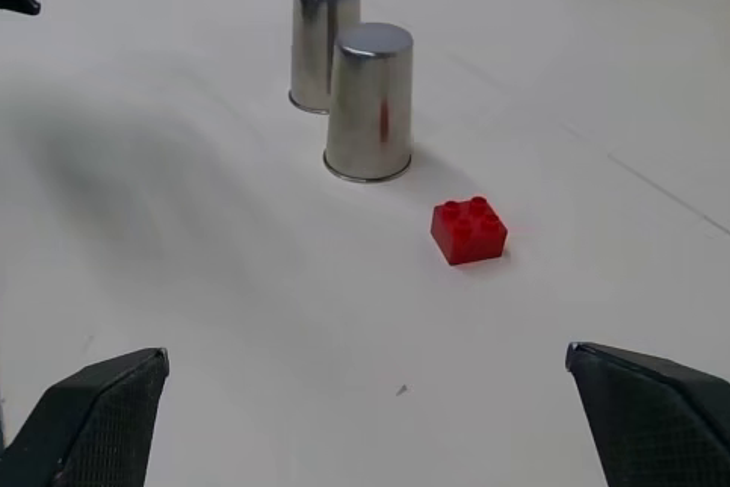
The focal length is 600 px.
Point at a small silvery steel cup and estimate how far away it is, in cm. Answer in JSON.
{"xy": [369, 123], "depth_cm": 35.4}
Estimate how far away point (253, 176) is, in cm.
38.0
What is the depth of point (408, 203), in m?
0.355
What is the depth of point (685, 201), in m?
0.348
